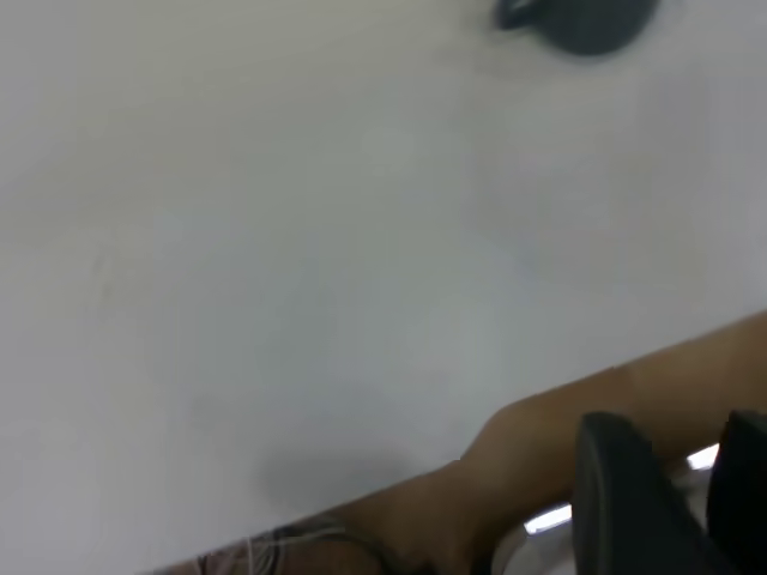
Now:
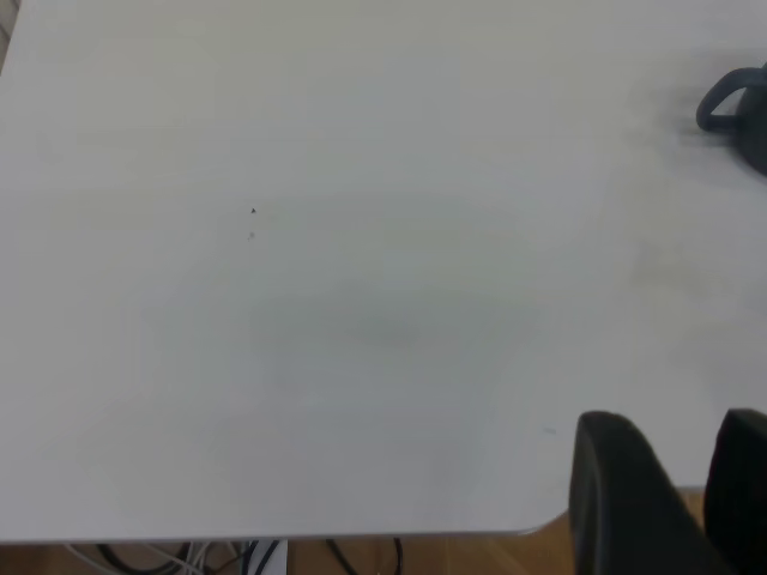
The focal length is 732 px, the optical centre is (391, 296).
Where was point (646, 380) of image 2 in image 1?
[518, 299]
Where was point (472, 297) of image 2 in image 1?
[348, 269]
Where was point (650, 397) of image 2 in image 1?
[524, 314]
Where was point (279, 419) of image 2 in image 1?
[211, 442]
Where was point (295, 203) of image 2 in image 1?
[148, 223]
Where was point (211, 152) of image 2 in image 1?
[42, 194]
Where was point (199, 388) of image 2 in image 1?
[127, 438]
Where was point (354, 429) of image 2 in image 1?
[280, 428]
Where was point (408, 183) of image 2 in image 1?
[251, 168]
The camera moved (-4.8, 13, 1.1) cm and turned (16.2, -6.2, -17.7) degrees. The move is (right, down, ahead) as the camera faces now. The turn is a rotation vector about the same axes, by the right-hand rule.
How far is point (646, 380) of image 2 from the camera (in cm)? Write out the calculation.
Match in image 1: (518, 299)
Lens distortion: small
Corrected for the turn = (518, 299) rotated by (-16.2, 6.2, 17.7) degrees = (568, 567)
Parallax in y = 567 - 380 = 187 px
Pixels from centre = 567 - 296 = 271 px
Depth = (focal length * move down - pixels from centre * move ahead) / parallax = (732 * 13 - 271 * 1.1) / 187 = (9516 - 298.1) / 187 = 9217.9 / 187 = 49.3 cm
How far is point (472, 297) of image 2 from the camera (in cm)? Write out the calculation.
Match in image 1: (348, 269)
Lens distortion: small
Corrected for the turn = (348, 269) rotated by (-16.2, 6.2, 17.7) degrees = (404, 477)
Parallax in y = 477 - 297 = 180 px
Pixels from centre = 477 - 296 = 181 px
Depth = (focal length * move down - pixels from centre * move ahead) / parallax = (732 * 13 - 181 * 1.1) / 180 = (9516 - 199.1) / 180 = 9316.9 / 180 = 51.8 cm
